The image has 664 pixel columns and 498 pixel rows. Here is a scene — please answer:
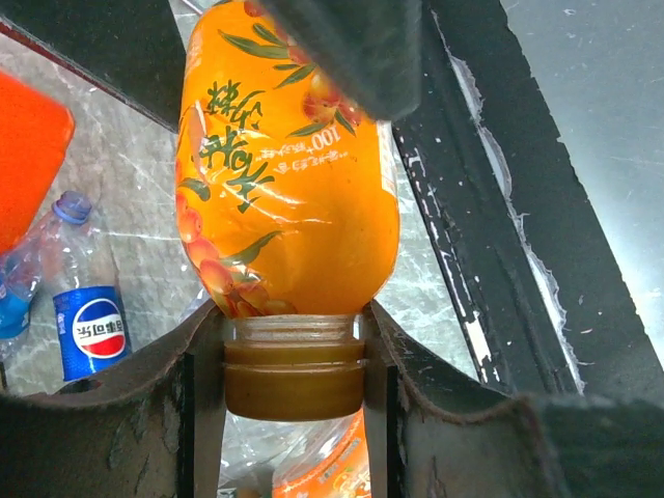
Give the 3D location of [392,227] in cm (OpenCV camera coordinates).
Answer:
(1.7, -0.6, 12.4)

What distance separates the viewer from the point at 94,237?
44.8cm

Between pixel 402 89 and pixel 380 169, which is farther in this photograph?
pixel 380 169

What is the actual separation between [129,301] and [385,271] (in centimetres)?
38.0

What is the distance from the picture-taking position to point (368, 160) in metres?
0.117

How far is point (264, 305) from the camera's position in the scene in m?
0.113

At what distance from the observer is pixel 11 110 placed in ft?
1.319

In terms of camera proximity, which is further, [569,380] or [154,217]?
[154,217]

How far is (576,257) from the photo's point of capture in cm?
33.7

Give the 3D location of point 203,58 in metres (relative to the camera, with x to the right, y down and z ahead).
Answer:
(-0.035, -0.052, 0.121)

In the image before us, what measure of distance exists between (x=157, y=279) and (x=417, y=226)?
25.1 cm

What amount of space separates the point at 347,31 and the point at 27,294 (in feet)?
1.511

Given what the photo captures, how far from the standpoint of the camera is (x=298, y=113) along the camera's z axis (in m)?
0.112

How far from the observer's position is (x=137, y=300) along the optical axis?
432 mm

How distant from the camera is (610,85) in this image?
34.5 cm

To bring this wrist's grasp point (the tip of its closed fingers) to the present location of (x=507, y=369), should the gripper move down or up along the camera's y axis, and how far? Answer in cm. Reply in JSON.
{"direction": "down", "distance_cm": 7.4}

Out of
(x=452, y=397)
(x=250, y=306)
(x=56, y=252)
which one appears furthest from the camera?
(x=56, y=252)

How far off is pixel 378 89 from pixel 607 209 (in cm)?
31.9

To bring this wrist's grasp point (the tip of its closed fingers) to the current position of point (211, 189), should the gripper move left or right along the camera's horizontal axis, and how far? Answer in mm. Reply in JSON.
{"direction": "left", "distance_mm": 20}

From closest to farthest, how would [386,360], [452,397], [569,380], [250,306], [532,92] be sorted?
[452,397]
[386,360]
[250,306]
[569,380]
[532,92]

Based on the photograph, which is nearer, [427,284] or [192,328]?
[192,328]

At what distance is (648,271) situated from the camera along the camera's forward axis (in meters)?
0.326

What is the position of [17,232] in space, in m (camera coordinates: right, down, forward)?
(-0.337, -0.017, 0.465)

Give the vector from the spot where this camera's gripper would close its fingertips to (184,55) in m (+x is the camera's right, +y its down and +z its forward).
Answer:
(-0.039, -0.084, 0.000)

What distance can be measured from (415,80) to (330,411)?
0.262 ft

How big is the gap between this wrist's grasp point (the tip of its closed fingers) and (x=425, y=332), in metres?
0.236

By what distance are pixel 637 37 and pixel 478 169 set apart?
0.493ft
